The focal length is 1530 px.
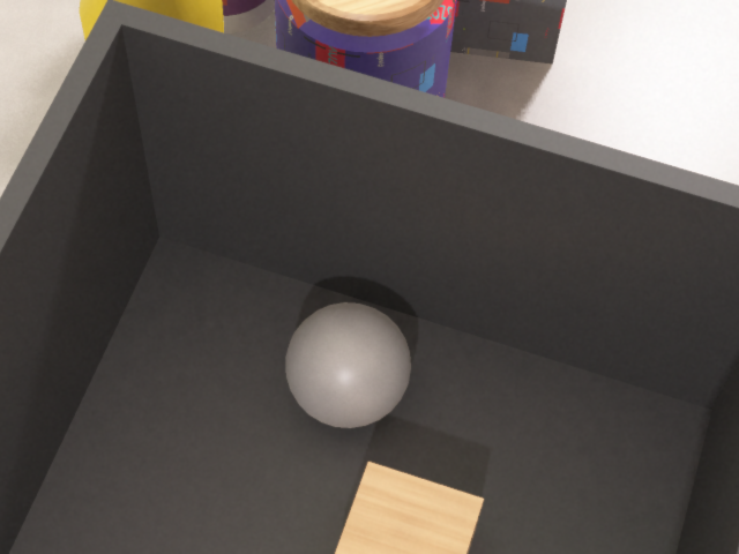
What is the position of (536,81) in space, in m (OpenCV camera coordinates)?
(0.089, -0.104, 0.814)

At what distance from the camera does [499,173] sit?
61.2 cm

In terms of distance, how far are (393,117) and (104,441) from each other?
215mm

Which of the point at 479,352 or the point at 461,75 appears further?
the point at 461,75

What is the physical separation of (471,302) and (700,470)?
0.13 metres

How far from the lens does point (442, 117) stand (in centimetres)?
59.5

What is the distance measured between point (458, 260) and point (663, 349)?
0.10 metres

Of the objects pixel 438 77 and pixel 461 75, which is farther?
pixel 461 75

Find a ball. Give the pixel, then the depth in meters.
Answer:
(348, 365), 0.667 meters

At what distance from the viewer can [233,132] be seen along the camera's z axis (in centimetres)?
65.2

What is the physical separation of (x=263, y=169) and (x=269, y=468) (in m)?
0.14

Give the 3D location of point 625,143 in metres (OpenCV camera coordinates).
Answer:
(0.133, -0.069, 0.796)

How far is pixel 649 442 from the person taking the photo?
712 mm

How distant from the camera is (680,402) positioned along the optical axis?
72.2 centimetres

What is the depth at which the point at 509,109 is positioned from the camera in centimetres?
80.5

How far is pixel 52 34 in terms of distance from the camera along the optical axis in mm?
819

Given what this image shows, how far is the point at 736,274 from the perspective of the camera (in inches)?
24.30
